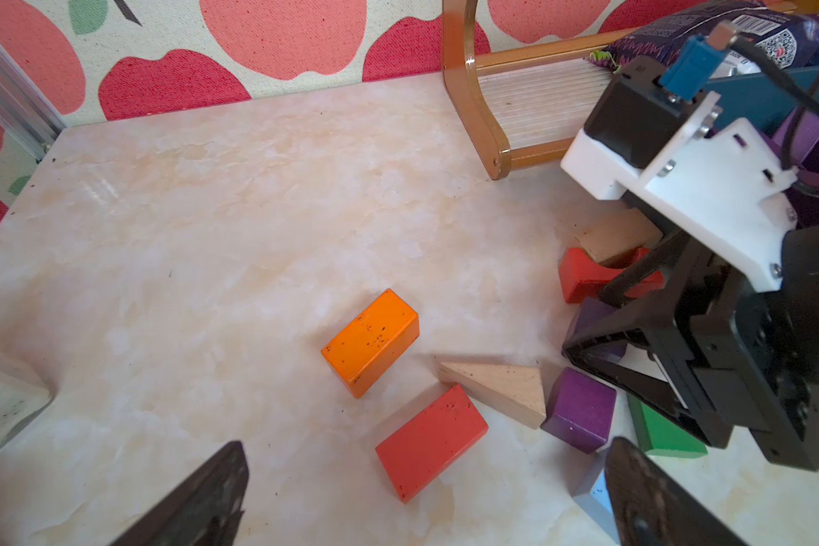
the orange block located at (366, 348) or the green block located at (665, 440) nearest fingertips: the orange block
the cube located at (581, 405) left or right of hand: right
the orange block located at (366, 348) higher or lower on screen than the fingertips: higher
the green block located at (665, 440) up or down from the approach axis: down
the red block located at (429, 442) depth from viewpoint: 19.7 cm
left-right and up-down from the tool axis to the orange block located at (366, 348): 3.4 cm to the left, 5.8 cm down
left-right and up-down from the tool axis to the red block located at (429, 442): 0.5 cm to the right, 8.9 cm down
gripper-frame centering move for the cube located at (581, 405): 8.6 cm to the right, 6.7 cm down
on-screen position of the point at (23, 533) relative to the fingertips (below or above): below
